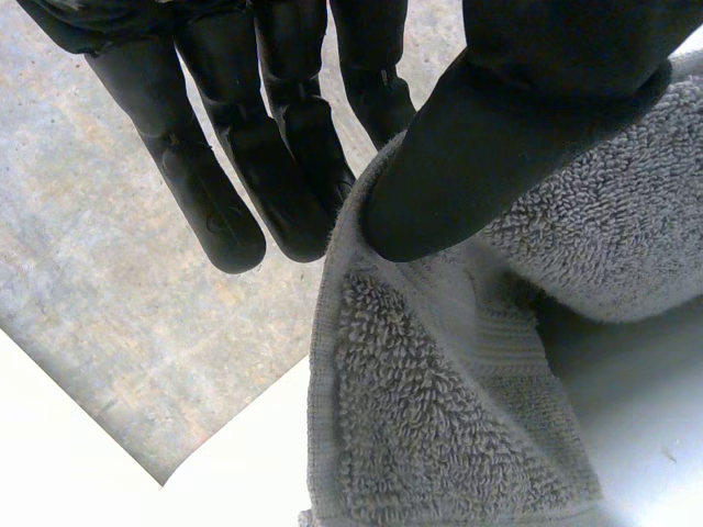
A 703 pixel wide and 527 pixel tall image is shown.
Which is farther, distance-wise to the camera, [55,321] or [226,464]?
[55,321]

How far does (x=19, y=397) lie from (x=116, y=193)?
0.933 ft

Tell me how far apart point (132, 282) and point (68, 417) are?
0.20 m

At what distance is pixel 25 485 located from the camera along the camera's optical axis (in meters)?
0.42

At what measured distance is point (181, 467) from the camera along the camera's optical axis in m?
0.62

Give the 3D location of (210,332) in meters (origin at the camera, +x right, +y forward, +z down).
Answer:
(-0.211, 0.640, 0.097)

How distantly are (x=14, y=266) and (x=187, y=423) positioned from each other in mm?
322

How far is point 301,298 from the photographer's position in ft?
2.18

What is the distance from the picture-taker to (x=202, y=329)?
0.64m

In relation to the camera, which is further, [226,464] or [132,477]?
[132,477]

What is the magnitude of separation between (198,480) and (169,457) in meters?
0.13

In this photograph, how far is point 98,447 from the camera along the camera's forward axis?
22.99 inches

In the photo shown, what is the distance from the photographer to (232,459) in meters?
0.52

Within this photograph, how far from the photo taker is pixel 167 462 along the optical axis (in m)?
0.64

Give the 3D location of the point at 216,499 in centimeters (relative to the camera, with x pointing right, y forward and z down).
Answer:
(-14.3, 45.3, 24.6)

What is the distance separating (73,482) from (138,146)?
1.419ft

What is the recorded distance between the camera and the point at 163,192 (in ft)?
2.02

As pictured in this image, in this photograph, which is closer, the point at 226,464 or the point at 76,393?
the point at 226,464

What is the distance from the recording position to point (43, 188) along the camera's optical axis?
1.911 ft

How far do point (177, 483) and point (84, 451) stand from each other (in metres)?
0.13

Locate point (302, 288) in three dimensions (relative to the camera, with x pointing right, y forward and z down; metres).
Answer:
(-0.077, 0.665, 0.032)
